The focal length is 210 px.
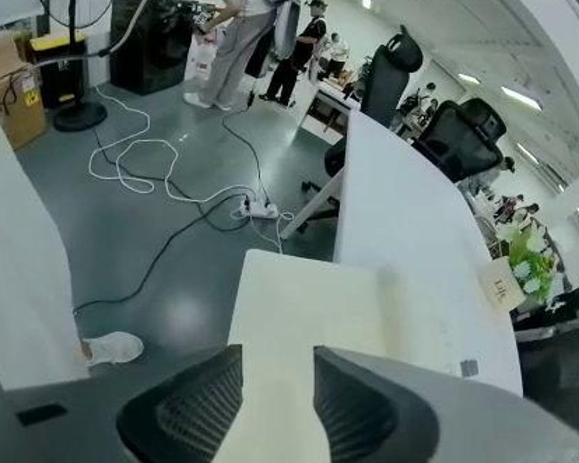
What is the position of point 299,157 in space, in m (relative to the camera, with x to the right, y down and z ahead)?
(0.100, -0.681, 1.882)

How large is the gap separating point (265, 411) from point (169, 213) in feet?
3.509

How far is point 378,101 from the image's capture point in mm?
890

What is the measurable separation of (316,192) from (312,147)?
0.736 metres

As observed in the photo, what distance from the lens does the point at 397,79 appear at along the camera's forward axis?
36.15 inches

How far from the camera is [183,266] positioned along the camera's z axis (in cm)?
86.1

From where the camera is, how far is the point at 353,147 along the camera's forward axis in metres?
0.456

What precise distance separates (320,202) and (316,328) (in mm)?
836

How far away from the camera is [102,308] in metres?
0.603

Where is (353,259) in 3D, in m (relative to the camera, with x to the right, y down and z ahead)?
(0.074, 0.032, 0.239)

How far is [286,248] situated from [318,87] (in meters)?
1.815

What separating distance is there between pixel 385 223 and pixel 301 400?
0.907 feet

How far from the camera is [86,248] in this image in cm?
67.8

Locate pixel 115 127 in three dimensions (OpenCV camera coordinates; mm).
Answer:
(-1200, -748, 1119)

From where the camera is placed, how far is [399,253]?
289mm

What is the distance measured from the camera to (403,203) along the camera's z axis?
0.398m

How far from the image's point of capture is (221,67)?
55.43 inches

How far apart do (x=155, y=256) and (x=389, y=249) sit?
0.914 m

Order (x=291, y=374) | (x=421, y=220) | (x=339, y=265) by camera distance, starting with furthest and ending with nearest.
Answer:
1. (x=421, y=220)
2. (x=339, y=265)
3. (x=291, y=374)

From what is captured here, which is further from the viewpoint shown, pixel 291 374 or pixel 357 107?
pixel 357 107

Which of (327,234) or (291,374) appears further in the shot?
(327,234)

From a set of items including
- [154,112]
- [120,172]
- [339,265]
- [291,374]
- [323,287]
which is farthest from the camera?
[154,112]
